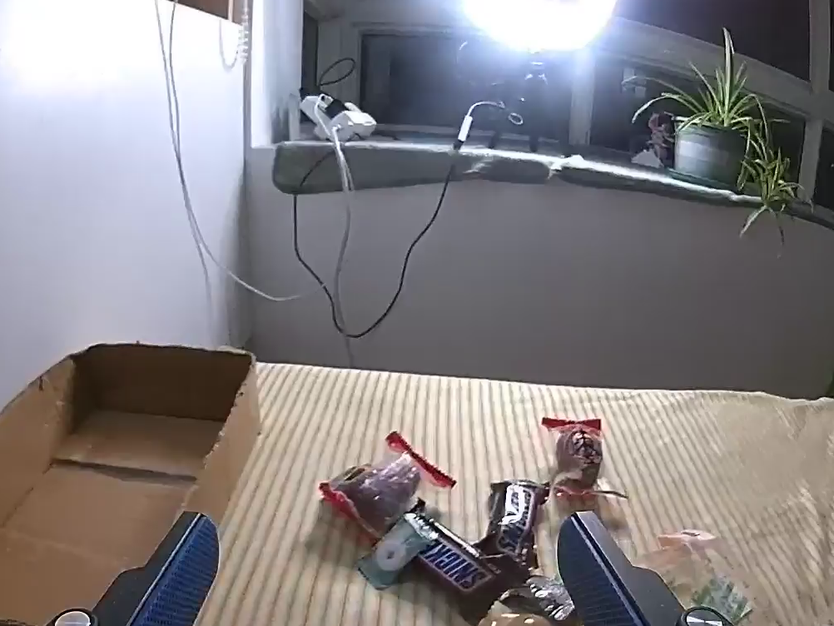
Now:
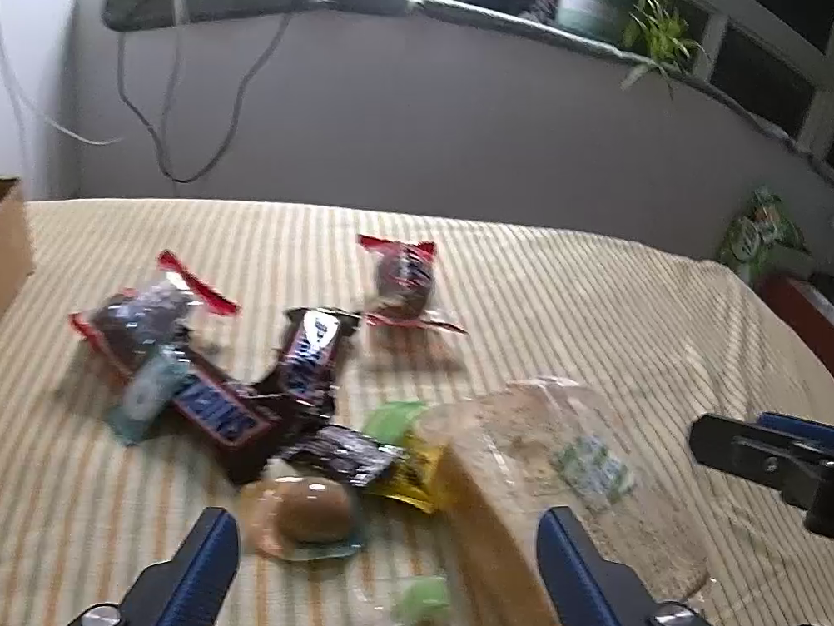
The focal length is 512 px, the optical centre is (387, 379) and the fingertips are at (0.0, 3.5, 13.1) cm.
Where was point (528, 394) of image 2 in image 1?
[676, 549]
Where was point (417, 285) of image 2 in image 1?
[591, 461]
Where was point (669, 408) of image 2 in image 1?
[784, 546]
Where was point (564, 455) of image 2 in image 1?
[702, 593]
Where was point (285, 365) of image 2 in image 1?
[499, 530]
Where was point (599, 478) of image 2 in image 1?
[725, 607]
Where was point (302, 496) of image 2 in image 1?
out of view
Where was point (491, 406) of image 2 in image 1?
[653, 561]
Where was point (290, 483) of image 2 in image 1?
[509, 618]
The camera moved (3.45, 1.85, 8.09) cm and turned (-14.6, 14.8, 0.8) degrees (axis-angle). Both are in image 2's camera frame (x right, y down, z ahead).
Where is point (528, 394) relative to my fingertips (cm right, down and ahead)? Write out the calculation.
In image 1: (676, 549)
Lens distortion: too large to triangulate
Depth by eye ≈ 20.2 cm
Right of the camera = (x − centre x) × depth / focal length = (528 − 387) × 20.2 / 512 = 5.6 cm
Down from the camera = (y − centre y) × depth / focal length = (394 − 379) × 20.2 / 512 = 0.6 cm
From the fingertips = (right, down, depth) − fingertips = (5.6, 0.6, 20.2) − (0.0, 3.5, 13.1) = (5.6, -2.9, 7.1) cm
Would closing now pinch that exact spot? no
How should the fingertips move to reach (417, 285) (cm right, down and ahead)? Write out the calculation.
In image 1: (591, 461)
Lens distortion: too large to triangulate
Depth by eye ≈ 27.5 cm
Right of the camera = (x − centre x) × depth / focal length = (417 − 387) × 27.5 / 512 = 1.6 cm
Down from the camera = (y − centre y) × depth / focal length = (285 − 379) × 27.5 / 512 = -5.0 cm
From the fingertips = (right, down, depth) − fingertips = (1.6, -5.0, 27.5) − (0.0, 3.5, 13.1) = (1.6, -8.5, 14.4) cm
Would closing now pinch that exact spot? no
